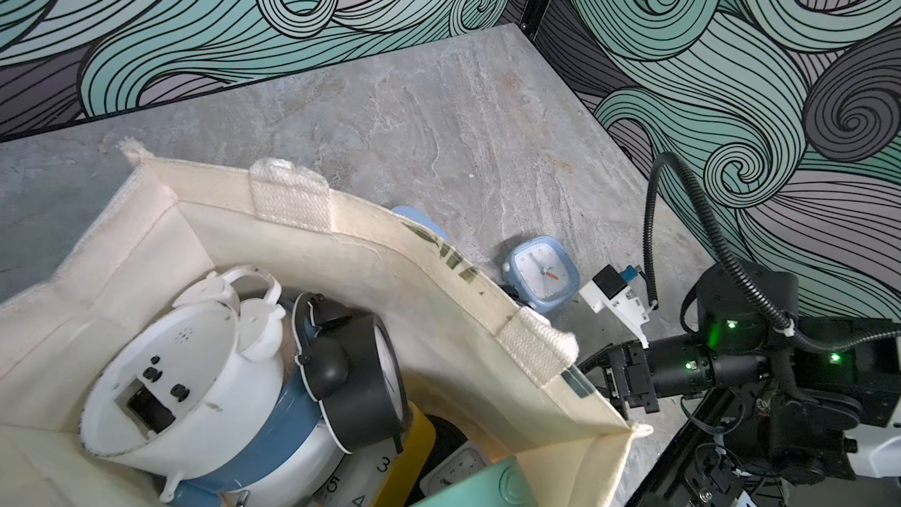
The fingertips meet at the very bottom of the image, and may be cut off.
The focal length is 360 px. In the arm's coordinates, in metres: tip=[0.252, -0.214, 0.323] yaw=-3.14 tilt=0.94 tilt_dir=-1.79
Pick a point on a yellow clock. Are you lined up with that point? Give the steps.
Yellow clock: pixel (362, 494)
Spot straight below the gripper: (399, 489)
Offset right in the image: about -0.027 m
Offset up in the image: about -0.003 m
Image right, in the arm's axes = (cos(yaw), sin(yaw)) = (cos(-3.14), sin(-3.14)) = (-1.000, -0.002)
Image up, in the arm's axes = (-sin(yaw), cos(yaw)) = (0.002, -1.000)
Move = offset right * image right + offset up * image up = -0.027 * (-1.000, -0.002) + (-0.003) * (0.002, -1.000) = (0.027, 0.003) m
Goal = tip + move = (0.252, -0.214) + (0.027, 0.003) = (0.279, -0.211) m
Distance to move = sqrt(0.027^2 + 0.003^2) = 0.027 m
Lined up (within 0.02 m)? 0.027 >= 0.02, so no
